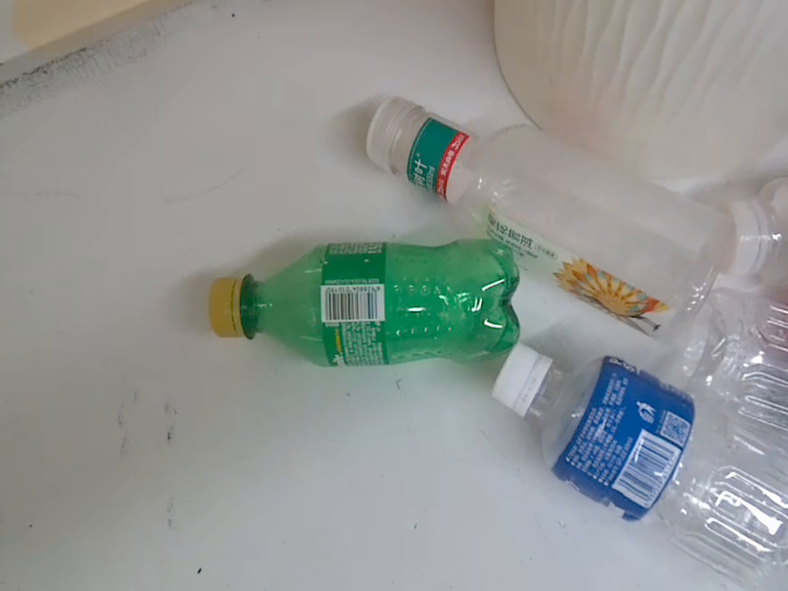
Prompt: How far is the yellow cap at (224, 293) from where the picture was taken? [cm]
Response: Looks like 32.7cm.

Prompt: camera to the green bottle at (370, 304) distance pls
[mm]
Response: Roughly 309mm from the viewpoint.

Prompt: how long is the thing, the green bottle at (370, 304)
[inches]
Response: It's about 6.0in long.

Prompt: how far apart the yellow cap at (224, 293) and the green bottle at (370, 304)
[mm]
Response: Roughly 79mm in a straight line.

